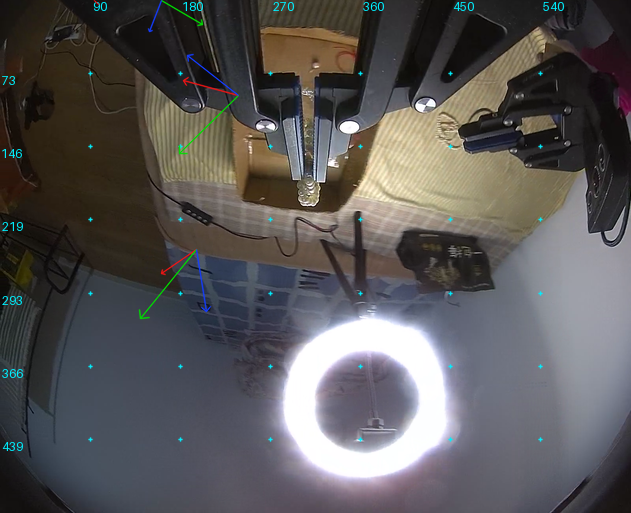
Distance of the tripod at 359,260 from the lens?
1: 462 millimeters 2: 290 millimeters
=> 1
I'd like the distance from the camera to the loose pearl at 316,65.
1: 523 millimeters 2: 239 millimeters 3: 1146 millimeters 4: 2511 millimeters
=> 2
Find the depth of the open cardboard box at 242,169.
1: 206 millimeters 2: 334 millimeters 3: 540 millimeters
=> 2
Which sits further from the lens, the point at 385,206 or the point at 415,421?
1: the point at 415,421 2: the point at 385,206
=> 2
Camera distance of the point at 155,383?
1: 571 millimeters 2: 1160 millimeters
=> 2
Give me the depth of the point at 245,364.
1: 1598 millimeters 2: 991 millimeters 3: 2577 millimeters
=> 2
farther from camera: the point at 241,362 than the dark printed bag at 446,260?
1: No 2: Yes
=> 2
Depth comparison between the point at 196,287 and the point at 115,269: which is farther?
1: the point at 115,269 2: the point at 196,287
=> 1
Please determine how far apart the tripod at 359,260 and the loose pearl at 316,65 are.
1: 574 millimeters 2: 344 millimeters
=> 2
